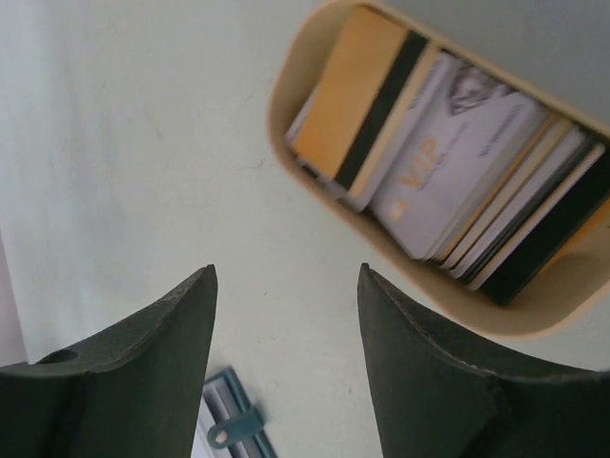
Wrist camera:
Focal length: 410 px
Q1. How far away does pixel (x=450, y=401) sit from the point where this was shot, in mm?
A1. around 67 mm

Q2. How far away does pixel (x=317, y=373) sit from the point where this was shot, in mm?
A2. around 318 mm

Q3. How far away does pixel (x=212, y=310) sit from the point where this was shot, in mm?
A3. around 139 mm

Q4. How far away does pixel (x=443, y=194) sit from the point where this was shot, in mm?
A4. around 197 mm

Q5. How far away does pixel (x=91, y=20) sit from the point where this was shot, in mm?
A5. around 434 mm

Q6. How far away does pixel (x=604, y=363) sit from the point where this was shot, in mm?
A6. around 200 mm

